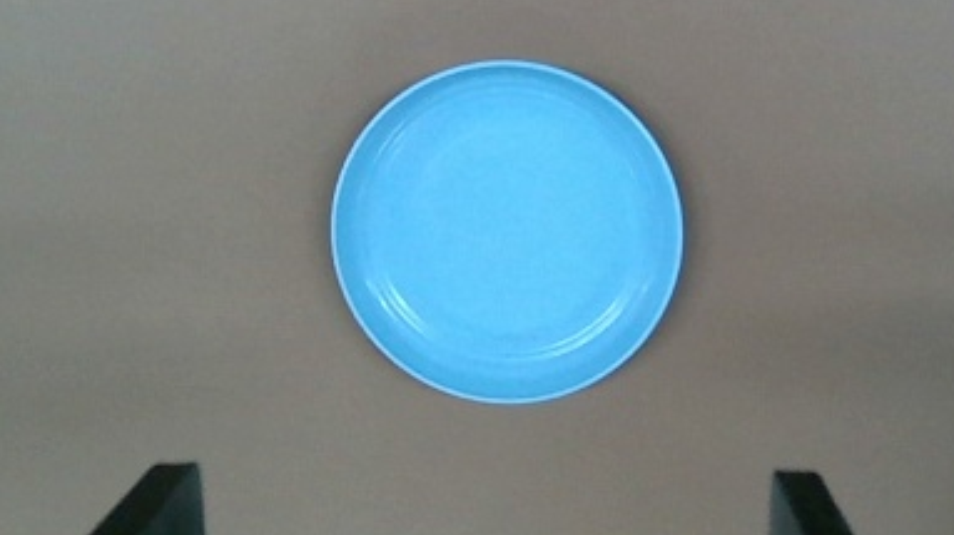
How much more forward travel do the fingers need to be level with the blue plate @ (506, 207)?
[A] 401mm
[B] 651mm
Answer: A
